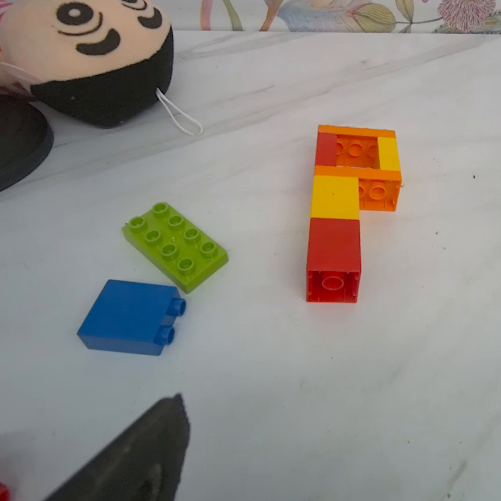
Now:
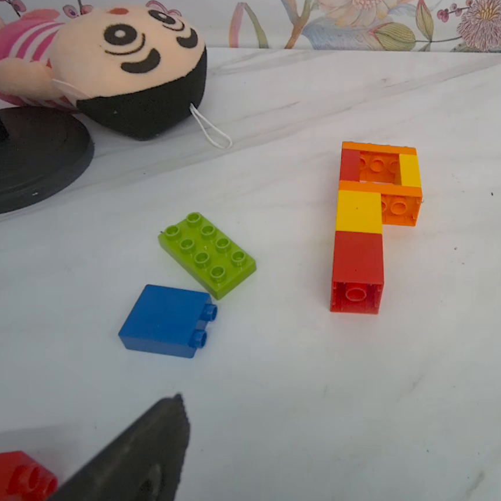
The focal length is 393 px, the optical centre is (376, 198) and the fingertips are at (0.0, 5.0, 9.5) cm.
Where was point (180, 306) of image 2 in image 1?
[145, 301]
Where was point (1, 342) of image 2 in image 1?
out of view
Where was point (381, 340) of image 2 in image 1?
[360, 330]
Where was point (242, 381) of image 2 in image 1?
[213, 378]
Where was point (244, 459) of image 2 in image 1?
[216, 460]
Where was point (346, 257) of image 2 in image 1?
[321, 245]
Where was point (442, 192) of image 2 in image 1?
[423, 175]
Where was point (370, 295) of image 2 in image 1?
[348, 283]
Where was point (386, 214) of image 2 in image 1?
[364, 200]
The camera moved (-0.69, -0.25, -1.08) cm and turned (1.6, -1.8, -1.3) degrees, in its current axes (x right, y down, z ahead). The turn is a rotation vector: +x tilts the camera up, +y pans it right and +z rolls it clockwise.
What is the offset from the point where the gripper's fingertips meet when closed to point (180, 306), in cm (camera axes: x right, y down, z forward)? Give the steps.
In image 1: (145, 301)
Lens distortion: small
With the camera's turn undone = (145, 301) rotated by (-1.6, 1.8, 1.3) degrees = (157, 306)
Disparity in x = 157 − 180 = -23 px
Pixels from centre = 157 − 376 = -219 px
Depth = (focal length × move right − pixels from centre × move ahead) ÷ disparity = (393 × (-0.69) − (-219) × (-1.08)) ÷ (-23) = (-271.17 − 236.52) ÷ (-23) = -507.69 ÷ (-23) = 22.1 cm
Right of the camera ≈ -11.0 cm
Down from the camera ≈ 5.7 cm
From the fingertips = (right, down, depth) − fingertips = (-11.0, 5.7, 22.1) − (0.0, 5.0, 9.5) = (-11.0, 0.7, 12.6) cm
Would the fingertips close on that exact spot? no
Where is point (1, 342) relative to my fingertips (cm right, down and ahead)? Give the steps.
In image 1: out of view, so can't triangulate
Estimated depth ≈ 21.7 cm
Right of the camera ≈ -20.8 cm
Down from the camera ≈ 7.5 cm
From the fingertips = (right, down, depth) − fingertips = (-20.8, 7.5, 21.7) − (0.0, 5.0, 9.5) = (-20.8, 2.5, 12.2) cm
Would the fingertips close on that exact spot? no
